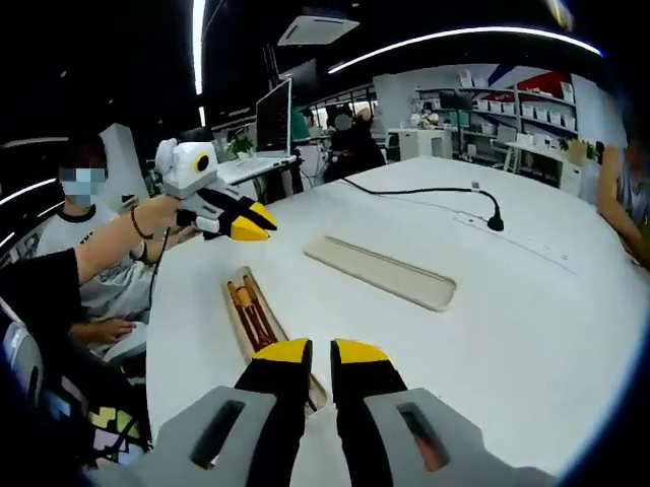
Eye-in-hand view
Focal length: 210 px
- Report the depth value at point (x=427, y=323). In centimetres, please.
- The camera is 19.4 cm from point (x=427, y=323).
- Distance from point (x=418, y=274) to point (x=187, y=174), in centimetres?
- Around 32.7 cm.
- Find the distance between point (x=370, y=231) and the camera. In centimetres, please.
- That's 37.7 cm.
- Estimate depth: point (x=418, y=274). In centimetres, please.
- I'd say 25.9 cm.
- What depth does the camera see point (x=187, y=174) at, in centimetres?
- 22.4 cm, roughly.
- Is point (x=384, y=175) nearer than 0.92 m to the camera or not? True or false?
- True
